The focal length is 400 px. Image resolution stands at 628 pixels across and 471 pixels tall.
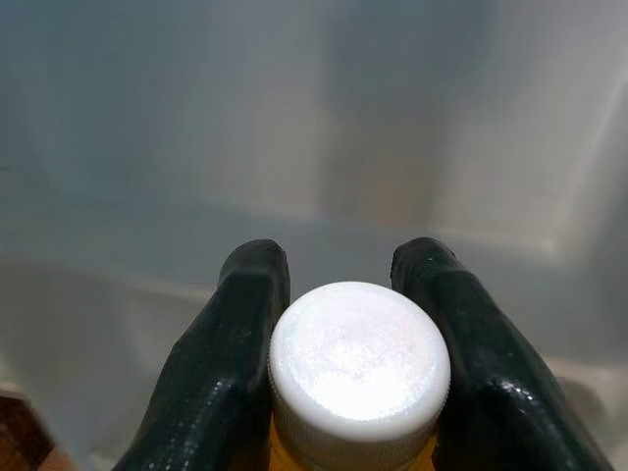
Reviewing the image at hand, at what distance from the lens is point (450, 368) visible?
62 millimetres

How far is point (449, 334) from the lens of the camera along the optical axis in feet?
0.21

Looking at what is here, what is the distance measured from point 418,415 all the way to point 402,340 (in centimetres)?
1.1

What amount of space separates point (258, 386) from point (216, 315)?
0.55 inches

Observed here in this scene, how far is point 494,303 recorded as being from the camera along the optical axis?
69 millimetres

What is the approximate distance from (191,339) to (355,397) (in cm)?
2.7

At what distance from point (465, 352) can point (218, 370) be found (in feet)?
0.12

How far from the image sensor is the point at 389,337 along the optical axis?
0.06 metres

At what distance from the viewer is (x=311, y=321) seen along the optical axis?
0.07 meters

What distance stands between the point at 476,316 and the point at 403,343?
1.3cm

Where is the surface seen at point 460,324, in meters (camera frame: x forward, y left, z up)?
(0.065, -0.024, -0.015)

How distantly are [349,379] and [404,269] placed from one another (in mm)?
37

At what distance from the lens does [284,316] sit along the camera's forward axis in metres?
0.07

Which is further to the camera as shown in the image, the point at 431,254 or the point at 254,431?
the point at 431,254

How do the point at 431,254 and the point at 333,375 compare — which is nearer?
the point at 333,375

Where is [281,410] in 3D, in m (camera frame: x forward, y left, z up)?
(0.061, 0.005, -0.028)

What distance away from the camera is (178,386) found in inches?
2.20

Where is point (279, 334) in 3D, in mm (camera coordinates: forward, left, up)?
(64, 5, -17)

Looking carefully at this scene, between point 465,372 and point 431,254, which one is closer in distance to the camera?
point 465,372

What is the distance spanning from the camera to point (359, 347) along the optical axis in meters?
0.06

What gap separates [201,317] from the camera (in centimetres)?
6.7
